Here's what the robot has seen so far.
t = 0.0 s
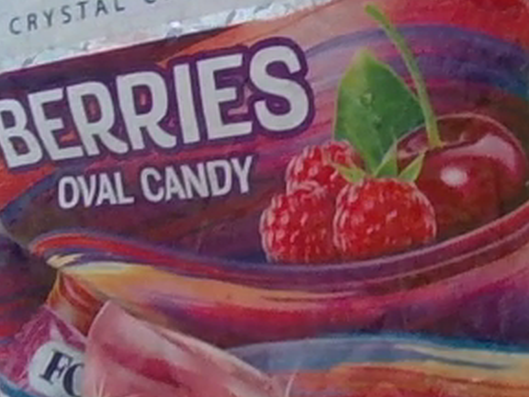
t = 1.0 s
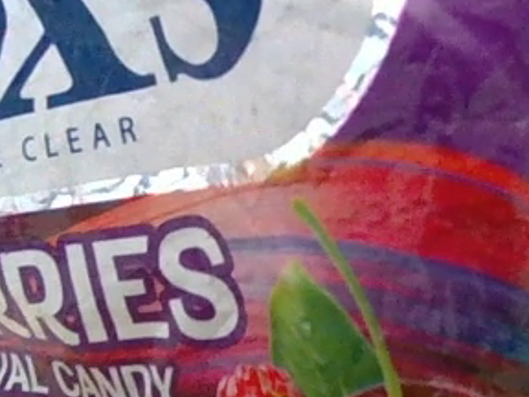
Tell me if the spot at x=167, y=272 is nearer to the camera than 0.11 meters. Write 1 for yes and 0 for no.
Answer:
1
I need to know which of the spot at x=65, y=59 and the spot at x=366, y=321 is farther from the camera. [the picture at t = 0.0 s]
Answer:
Between the spot at x=65, y=59 and the spot at x=366, y=321, the more distant from the lens is the spot at x=65, y=59.
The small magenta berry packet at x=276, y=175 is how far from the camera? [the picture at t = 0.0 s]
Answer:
The estimated depth of the small magenta berry packet at x=276, y=175 from the camera is 0.092 meters.
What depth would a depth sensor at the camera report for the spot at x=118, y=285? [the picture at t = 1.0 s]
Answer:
The spot at x=118, y=285 is at a depth of 0.070 meters.
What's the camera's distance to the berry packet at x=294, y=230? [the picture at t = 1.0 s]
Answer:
The estimated depth of the berry packet at x=294, y=230 from the camera is 0.056 meters.
